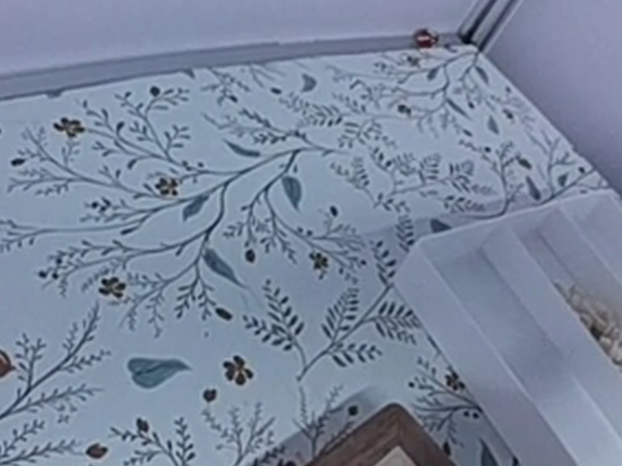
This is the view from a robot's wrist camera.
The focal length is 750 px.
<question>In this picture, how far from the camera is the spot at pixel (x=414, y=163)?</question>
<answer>About 23.3 in</answer>
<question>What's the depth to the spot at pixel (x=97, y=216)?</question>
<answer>About 16.7 in</answer>
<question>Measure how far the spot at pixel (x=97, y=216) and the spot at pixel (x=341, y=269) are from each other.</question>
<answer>About 6.2 in</answer>
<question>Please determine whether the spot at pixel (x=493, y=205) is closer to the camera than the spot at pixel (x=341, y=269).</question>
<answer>No</answer>
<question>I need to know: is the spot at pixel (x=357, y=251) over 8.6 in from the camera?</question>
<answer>Yes</answer>
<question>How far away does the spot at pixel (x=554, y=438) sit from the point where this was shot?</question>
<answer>About 16.0 in</answer>
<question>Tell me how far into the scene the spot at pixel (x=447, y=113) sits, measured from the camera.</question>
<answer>About 26.3 in</answer>
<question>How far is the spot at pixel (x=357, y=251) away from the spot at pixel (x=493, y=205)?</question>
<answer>About 6.5 in</answer>
